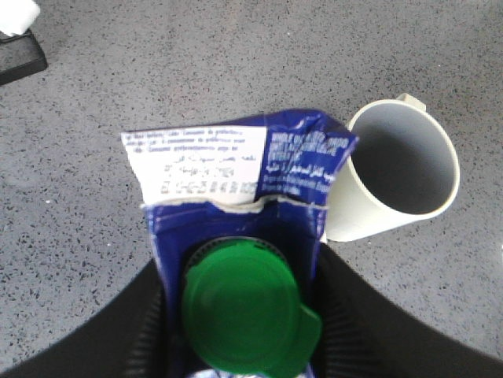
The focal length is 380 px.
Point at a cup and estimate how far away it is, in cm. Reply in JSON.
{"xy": [405, 159], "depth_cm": 29.4}
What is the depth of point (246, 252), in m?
0.087
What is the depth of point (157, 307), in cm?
8.6
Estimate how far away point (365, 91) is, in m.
0.399
